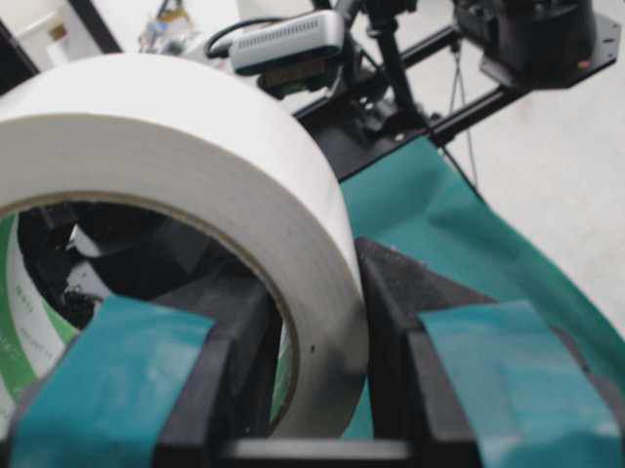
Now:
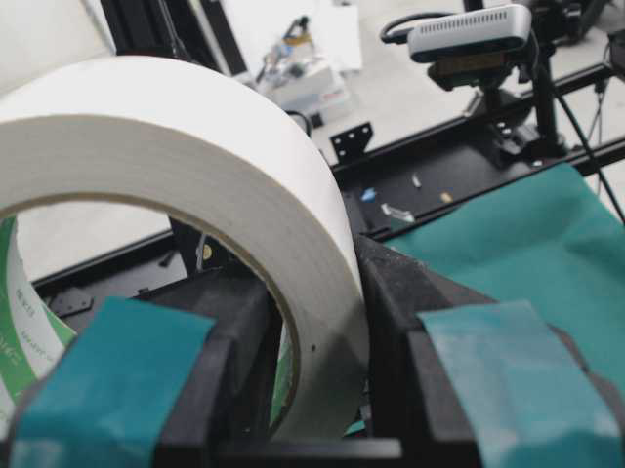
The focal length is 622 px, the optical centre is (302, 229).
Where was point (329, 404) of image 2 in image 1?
moved
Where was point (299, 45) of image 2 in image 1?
[174, 21]
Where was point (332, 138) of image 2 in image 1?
hidden
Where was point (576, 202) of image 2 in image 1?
[434, 176]
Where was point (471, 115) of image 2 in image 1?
[332, 95]
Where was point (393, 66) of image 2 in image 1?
hidden
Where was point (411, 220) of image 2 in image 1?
hidden
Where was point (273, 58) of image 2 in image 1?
[149, 38]
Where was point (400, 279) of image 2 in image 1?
on the gripper
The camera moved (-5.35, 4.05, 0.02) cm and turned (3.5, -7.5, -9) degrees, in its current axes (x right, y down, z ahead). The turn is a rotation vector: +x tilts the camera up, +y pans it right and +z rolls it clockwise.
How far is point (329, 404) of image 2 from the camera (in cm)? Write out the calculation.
Match in image 1: it moved, so can't triangulate
Depth by eye ≈ 13.5 cm
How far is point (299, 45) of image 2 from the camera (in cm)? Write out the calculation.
Match in image 1: (174, 21)
Lens distortion: small
With the camera's turn undone = (174, 21) rotated by (-3.5, 7.5, 9) degrees = (288, 55)
Parallax in x = 288 - 299 = -11 px
Pixels from centre = 288 - 302 = -14 px
Depth = (focal length * move right - pixels from centre * move ahead) / parallax = (622 * (-5.35) - (-14) * 0.02) / (-11) = (-3327.7 - (-0.28)) / (-11) = -3327.42 / (-11) = 302.5 cm
